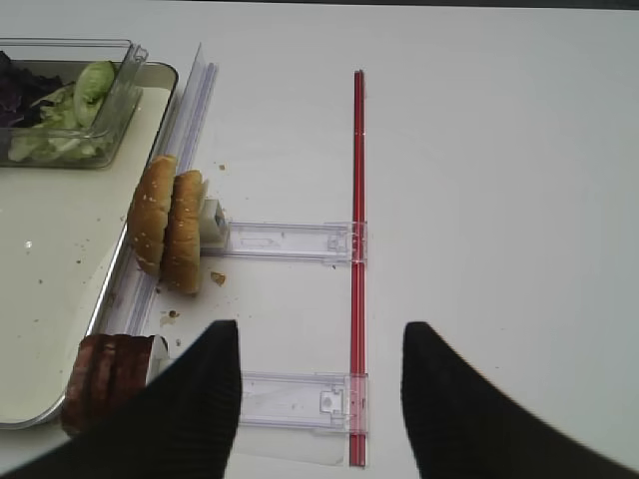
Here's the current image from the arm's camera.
(1) Would you say the surface at (312,358) is behind the surface at (13,30), depth-wise, from the camera's view?
Solution: no
(2) Would you say the surface at (31,363) is behind the surface at (130,60), depth-wise, from the camera's view?
Solution: no
(3) Would you say the surface at (84,312) is behind the surface at (327,46), depth-wise, from the camera's view?
Solution: no
(4) How far back from the lens is the surface at (328,88), in mm? Digits only.
Solution: 522
(5) The surface at (13,30) from the surface at (312,358), distance, in mm? Digits only.
Solution: 543
